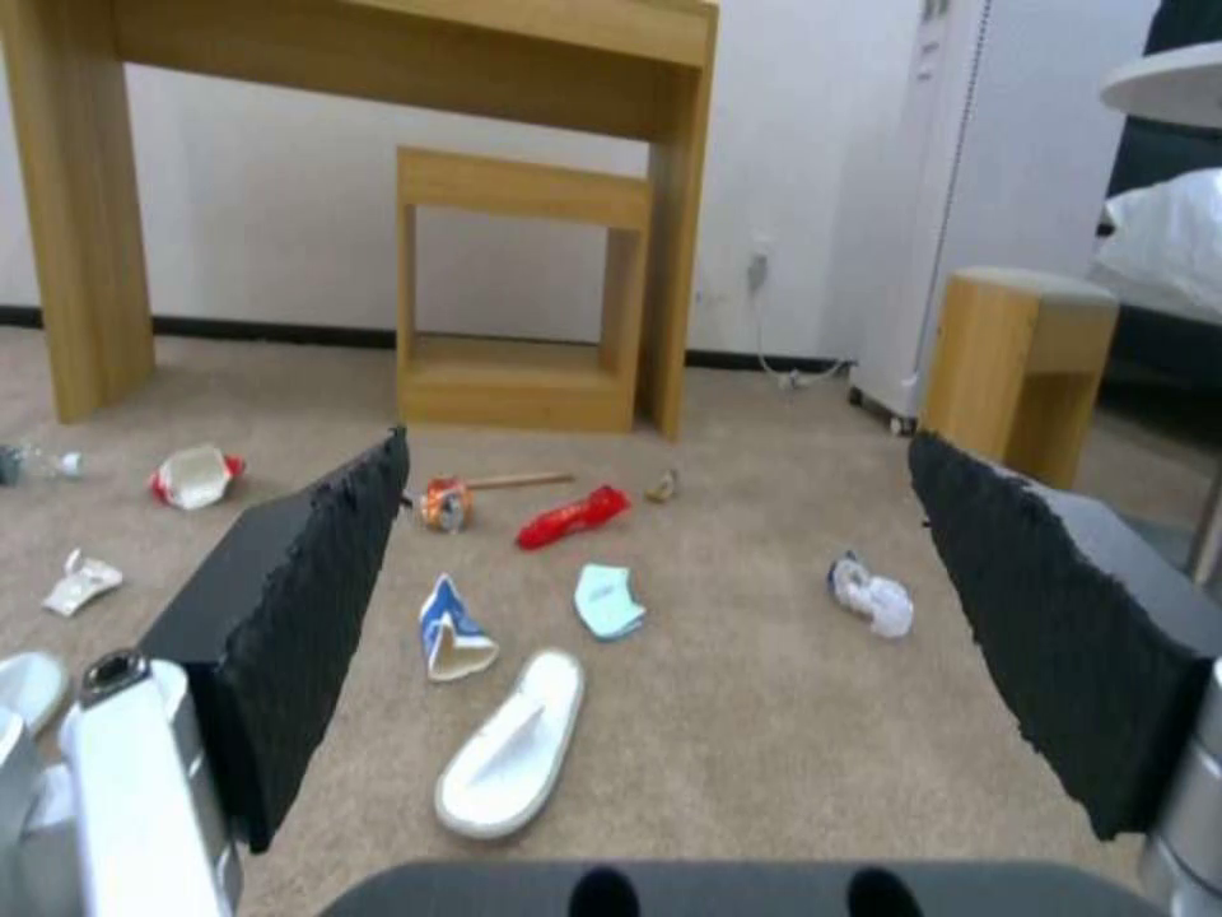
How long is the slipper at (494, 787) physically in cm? 22.9 cm.
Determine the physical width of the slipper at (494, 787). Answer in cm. 9.8 cm.
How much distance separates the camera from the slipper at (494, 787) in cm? 62.0 cm.
